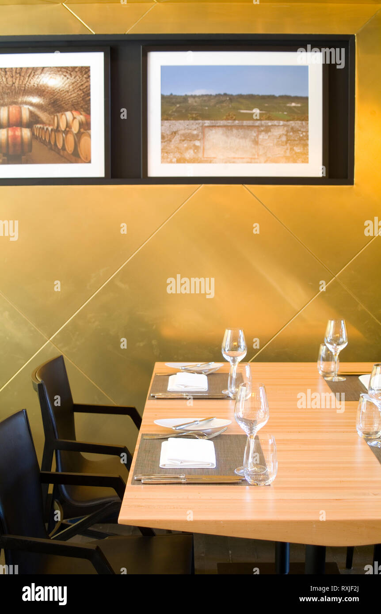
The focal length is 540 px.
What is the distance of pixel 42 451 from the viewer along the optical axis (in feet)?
10.1

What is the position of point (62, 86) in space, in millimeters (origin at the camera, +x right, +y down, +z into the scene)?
(-687, -1185, 2902)

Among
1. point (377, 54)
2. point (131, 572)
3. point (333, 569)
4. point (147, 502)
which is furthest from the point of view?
point (377, 54)

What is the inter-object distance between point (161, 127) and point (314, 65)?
0.88 m

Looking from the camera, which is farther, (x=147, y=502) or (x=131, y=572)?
(x=131, y=572)

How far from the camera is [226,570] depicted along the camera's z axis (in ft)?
7.84

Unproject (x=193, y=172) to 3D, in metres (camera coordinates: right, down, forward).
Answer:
(0.02, -0.73, 2.92)

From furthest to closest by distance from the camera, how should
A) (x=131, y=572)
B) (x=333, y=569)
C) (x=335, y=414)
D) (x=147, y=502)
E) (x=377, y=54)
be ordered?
(x=377, y=54) → (x=333, y=569) → (x=335, y=414) → (x=131, y=572) → (x=147, y=502)

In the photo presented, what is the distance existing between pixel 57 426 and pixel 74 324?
94 centimetres

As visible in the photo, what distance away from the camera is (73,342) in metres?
2.99

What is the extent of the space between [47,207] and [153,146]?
2.16 feet

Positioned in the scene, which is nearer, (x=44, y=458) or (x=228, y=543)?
(x=44, y=458)

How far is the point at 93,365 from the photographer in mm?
2998

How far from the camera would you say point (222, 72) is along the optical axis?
2.90 metres

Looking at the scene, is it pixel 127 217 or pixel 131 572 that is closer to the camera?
pixel 131 572

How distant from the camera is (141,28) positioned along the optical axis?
285 cm

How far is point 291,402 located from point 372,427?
440 mm

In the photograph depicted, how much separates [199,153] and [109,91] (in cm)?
58

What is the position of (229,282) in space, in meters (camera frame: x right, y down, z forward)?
(0.21, -0.14, 2.96)

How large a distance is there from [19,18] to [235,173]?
140 centimetres

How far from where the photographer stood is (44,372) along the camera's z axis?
2146 mm

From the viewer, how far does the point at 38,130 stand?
2928mm

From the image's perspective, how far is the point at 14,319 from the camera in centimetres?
298
